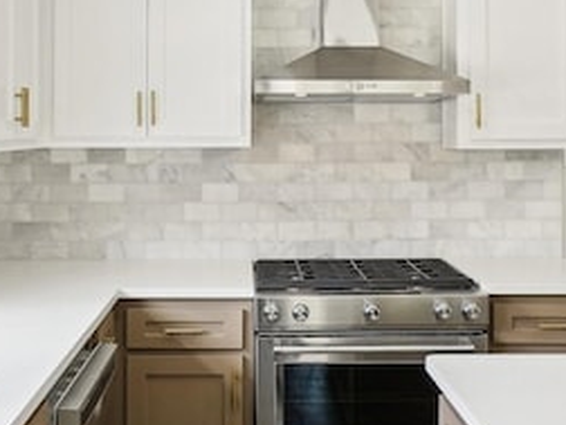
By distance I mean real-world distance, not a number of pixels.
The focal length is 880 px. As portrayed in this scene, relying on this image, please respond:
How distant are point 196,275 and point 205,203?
1.43 feet

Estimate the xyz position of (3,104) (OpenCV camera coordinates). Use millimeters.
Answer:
(-880, -340, 2716)

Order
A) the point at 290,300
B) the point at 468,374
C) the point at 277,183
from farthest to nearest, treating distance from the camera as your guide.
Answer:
the point at 277,183
the point at 290,300
the point at 468,374

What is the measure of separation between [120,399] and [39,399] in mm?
1124

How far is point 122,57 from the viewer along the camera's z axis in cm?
316

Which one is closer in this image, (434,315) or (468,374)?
(468,374)

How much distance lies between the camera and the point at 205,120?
10.5ft

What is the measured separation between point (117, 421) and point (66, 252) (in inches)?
33.9

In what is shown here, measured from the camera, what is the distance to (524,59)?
322 centimetres

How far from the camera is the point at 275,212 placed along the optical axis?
3517 millimetres

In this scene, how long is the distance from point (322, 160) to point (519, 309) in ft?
3.20

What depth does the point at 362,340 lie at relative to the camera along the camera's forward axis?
2.90m

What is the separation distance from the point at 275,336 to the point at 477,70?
1223 mm

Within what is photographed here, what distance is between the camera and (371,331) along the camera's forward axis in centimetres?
290

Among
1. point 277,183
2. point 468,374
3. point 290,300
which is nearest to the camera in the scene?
point 468,374

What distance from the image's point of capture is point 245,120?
3.22m

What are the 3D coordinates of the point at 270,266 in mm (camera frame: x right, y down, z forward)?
(-48, 198, 3305)

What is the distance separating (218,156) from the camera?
3.49 m

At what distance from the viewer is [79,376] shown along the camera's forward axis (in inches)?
84.0

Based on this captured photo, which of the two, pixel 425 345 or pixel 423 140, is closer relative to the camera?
pixel 425 345

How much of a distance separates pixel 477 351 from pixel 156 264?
4.16ft

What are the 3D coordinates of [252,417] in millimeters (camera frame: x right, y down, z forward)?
(-102, 670, 2954)
